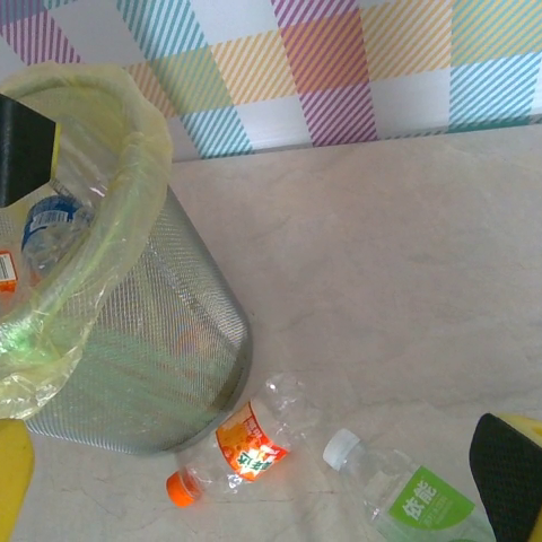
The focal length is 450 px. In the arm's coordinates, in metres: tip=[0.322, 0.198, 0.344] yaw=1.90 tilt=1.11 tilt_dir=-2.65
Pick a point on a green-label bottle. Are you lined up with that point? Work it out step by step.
Green-label bottle: pixel (414, 499)
Going straight down, the gripper lands: below the image
Offset right in the image: about 0.030 m
Offset up in the image: about 0.025 m
Image right, in the arm's axes = (cos(yaw), sin(yaw)) = (cos(1.90), sin(1.90)) = (-0.323, 0.946)
Image up, in the arm's axes = (-sin(yaw), cos(yaw)) = (-0.946, -0.323)
Move = offset right * image right + offset up * image up = 0.030 * (-0.323, 0.946) + 0.025 * (-0.946, -0.323) = (-0.033, 0.020) m
Target = tip + move = (0.322, 0.198) + (-0.033, 0.020) = (0.289, 0.218) m
Distance to move = sqrt((-0.033)^2 + 0.020^2) = 0.039 m
Lined up (within 0.02 m)? 0.039 >= 0.02, so no
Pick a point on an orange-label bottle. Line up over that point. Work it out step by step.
Orange-label bottle: pixel (247, 443)
Going straight down, the gripper lands: below the image
Offset right in the image: about -0.094 m
Offset up in the image: about 0.074 m
Image right, in the arm's axes = (cos(yaw), sin(yaw)) = (cos(1.90), sin(1.90)) = (-0.323, 0.946)
Image up, in the arm's axes = (-sin(yaw), cos(yaw)) = (-0.946, -0.323)
Move = offset right * image right + offset up * image up = -0.094 * (-0.323, 0.946) + 0.074 * (-0.946, -0.323) = (-0.040, -0.113) m
Target = tip + move = (0.322, 0.198) + (-0.040, -0.113) = (0.282, 0.085) m
Distance to move = sqrt((-0.040)^2 + (-0.113)^2) = 0.120 m
Lined up already (within 0.02 m)? 0.120 >= 0.02, so no
